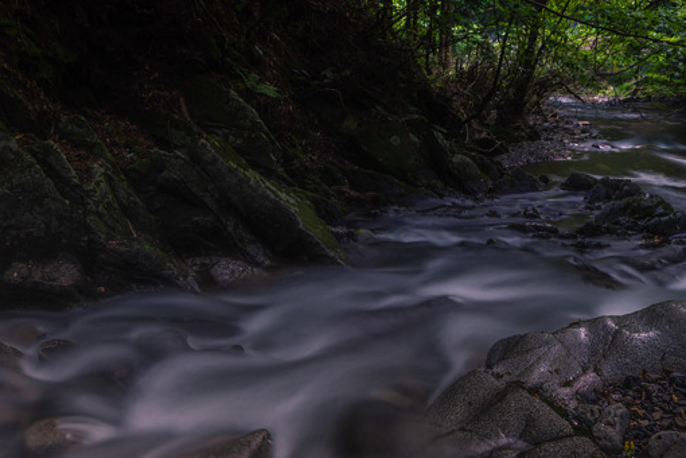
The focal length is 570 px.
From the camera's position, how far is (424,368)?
3838 mm

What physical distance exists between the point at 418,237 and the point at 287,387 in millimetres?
3288

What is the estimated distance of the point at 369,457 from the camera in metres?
2.97

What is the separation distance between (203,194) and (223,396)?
1.93 metres

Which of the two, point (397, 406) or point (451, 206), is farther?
point (451, 206)

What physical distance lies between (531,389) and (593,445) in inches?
19.5

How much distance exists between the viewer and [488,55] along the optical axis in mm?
11584

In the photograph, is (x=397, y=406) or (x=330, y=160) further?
(x=330, y=160)

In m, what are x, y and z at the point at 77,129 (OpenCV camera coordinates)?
(-2.11, -0.80, 4.69)

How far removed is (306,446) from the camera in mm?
3121

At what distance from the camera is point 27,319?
155 inches

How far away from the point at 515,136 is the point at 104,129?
935 centimetres

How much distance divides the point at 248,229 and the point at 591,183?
20.6ft

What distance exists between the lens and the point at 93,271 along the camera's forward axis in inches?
169

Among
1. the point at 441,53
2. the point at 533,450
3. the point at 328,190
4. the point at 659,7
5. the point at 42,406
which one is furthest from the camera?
the point at 441,53

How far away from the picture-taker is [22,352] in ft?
12.0

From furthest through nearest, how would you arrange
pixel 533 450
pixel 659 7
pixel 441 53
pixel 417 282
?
pixel 441 53, pixel 659 7, pixel 417 282, pixel 533 450

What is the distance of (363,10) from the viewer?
8769mm

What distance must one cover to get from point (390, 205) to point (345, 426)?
465 cm

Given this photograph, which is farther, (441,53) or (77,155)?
(441,53)

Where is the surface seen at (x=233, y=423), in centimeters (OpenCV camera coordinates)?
(-62, 112, 337)

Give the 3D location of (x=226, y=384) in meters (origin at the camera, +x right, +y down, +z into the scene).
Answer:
(-0.74, 1.01, 3.78)

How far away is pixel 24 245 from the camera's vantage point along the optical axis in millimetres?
4044
